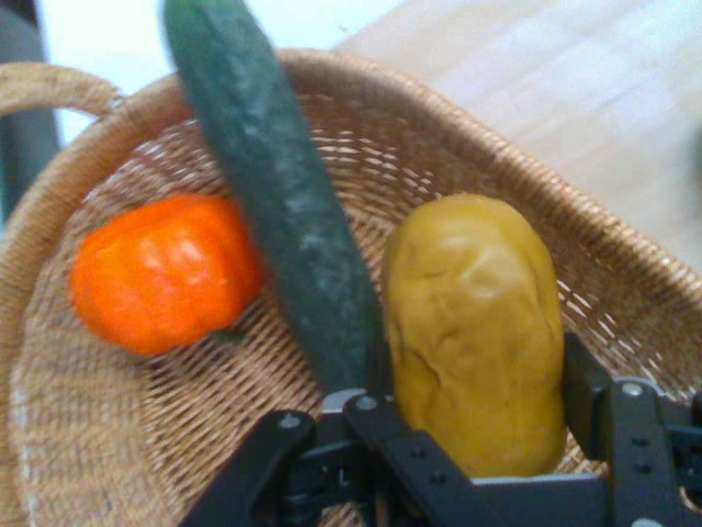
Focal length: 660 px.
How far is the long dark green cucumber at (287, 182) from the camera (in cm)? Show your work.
True span ≈ 3.4 cm
Endpoints: (241, 203), (324, 166)
Apparent span = √((324 - 241)² + (203 - 166)²) = 91 px
Depth = focal length × true span / apparent span = 660 × 3.4 / 91 = 24.7 cm
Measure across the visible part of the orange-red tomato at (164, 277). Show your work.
True span ≈ 6.4 cm
Endpoints: (137, 208), (191, 343)
Apparent span = √((191 - 137)² + (343 - 208)²) = 145 px
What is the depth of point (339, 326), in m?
0.24
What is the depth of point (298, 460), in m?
0.13
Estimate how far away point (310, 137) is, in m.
0.25
